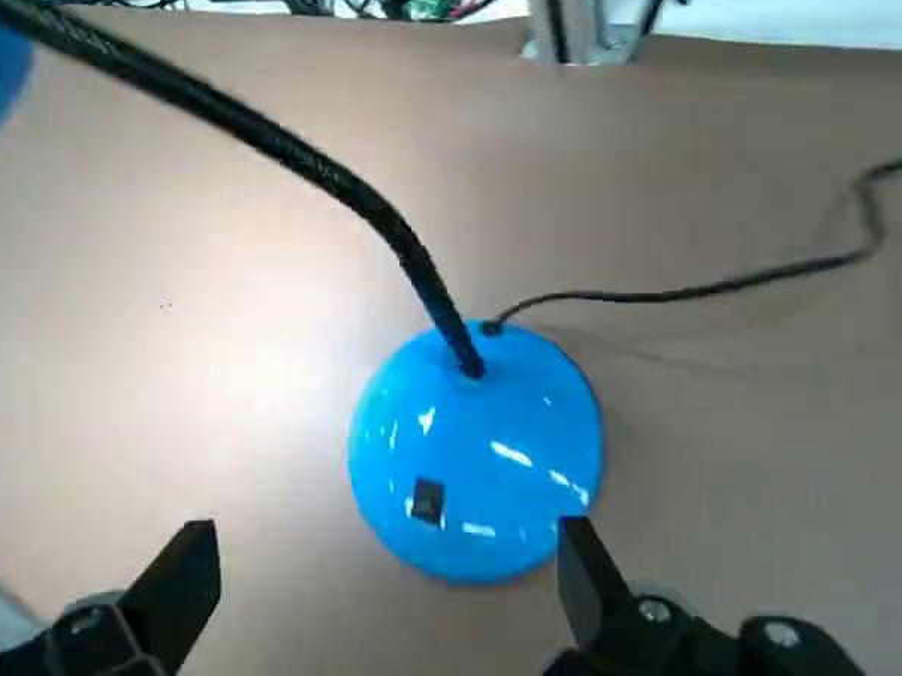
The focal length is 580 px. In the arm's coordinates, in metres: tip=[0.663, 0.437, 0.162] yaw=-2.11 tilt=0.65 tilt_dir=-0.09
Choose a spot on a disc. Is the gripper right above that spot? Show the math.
Disc: pixel (468, 467)
Where the gripper would land: (502, 558)
Error right in the image ≈ -0.013 m
Error up in the image ≈ 0.043 m
Image right, in the arm's axes = (cos(yaw), sin(yaw)) = (cos(-2.11), sin(-2.11)) = (-0.513, -0.858)
Image up, in the arm's axes = (-sin(yaw), cos(yaw)) = (0.858, -0.513)
Move = error right * image right + error up * image up = -0.013 * (-0.513, -0.858) + 0.043 * (0.858, -0.513) = (0.044, -0.011) m
Target = tip + move = (0.663, 0.437) + (0.044, -0.011) = (0.707, 0.426) m
Length of the move = sqrt(0.044^2 + (-0.011)^2) = 0.045 m
Lined up (within 0.02 m)? 0.045 >= 0.02, so no
